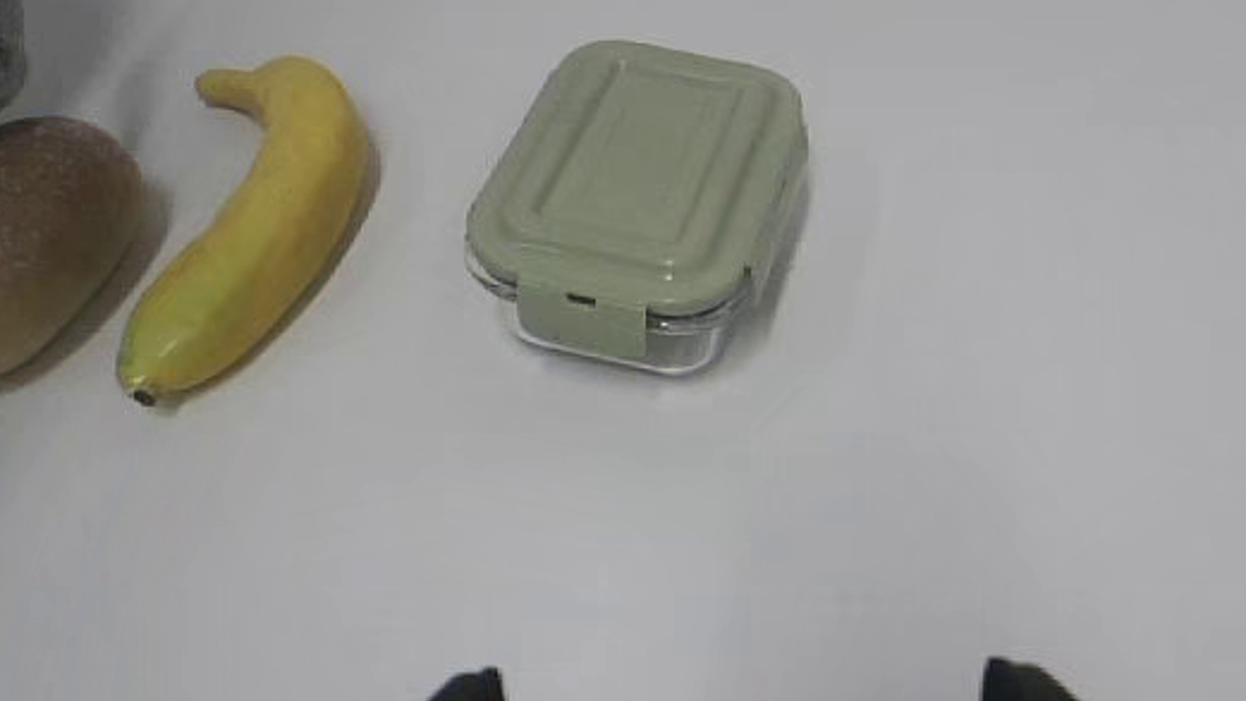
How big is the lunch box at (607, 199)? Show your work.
Actual span ≈ 11.1 cm
Endpoints: (492, 177), (790, 236)
Span in pixels = √((790 - 492)² + (236 - 177)²) = 304 px
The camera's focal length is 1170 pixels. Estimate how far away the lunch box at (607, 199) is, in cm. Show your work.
Depth = focal length · actual span / span in pixels = 1170 · 11.1 / 304 = 42.7 cm
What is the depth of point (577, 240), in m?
0.412
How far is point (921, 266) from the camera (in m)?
0.492
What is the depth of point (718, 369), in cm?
45.6
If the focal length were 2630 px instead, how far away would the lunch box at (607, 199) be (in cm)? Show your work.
Depth = focal length · actual span / span in pixels = 2630 · 11.1 / 304 = 96.0 cm
